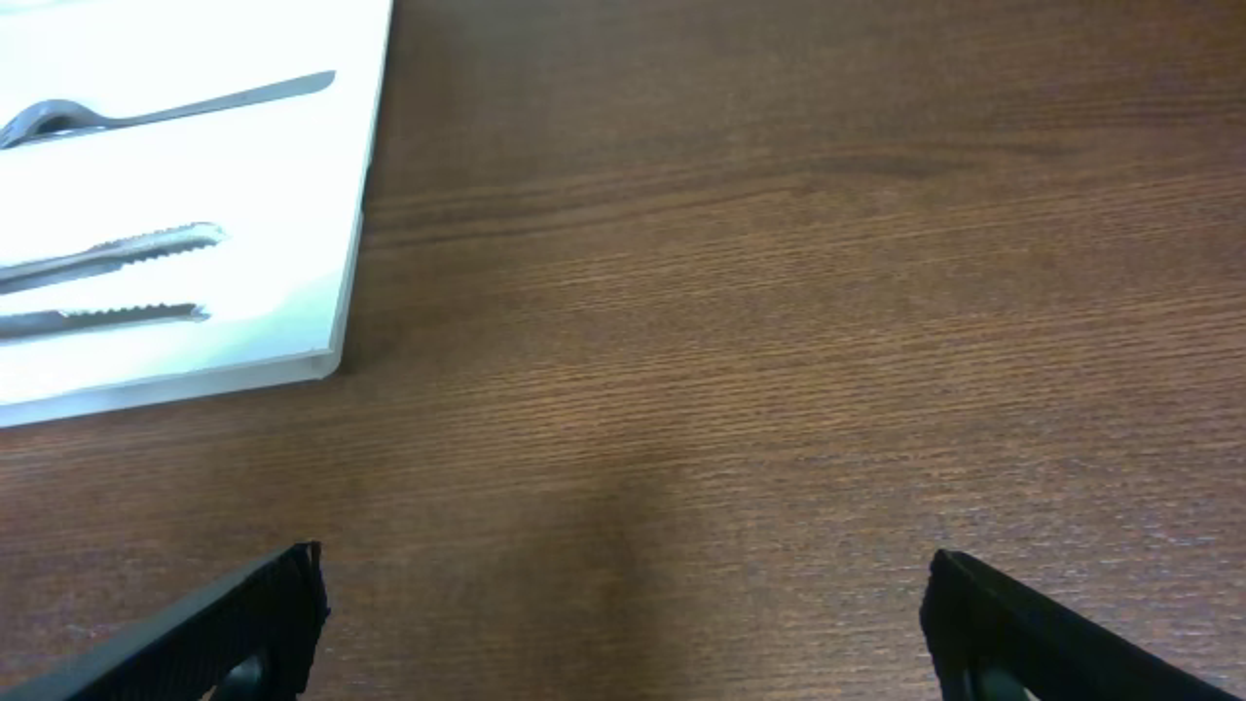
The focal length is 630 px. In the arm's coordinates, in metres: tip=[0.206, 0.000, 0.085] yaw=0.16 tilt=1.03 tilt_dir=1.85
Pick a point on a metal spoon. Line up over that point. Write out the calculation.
Metal spoon: at (49, 119)
Where the gripper would land: (687, 669)
Offset right in the picture ≈ -0.331 m
Offset up in the picture ≈ 0.269 m
Picture right, in the arm's axes = (cos(yaw), sin(yaw)) = (cos(0.16), sin(0.16)) = (0.987, 0.159)
Picture up, in the arm's axes = (-sin(yaw), cos(yaw)) = (-0.159, 0.987)
Move = offset right × picture right + offset up × picture up = -0.331 × (0.987, 0.159) + 0.269 × (-0.159, 0.987) = (-0.369, 0.213) m
New position = tip + move = (0.206, 0.000) + (-0.369, 0.213) = (-0.163, 0.213) m
Length of the move = √((-0.369)² + 0.213²) = 0.426 m
Lined up to begin with (within 0.02 m)? 0.426 ≥ 0.02, so no
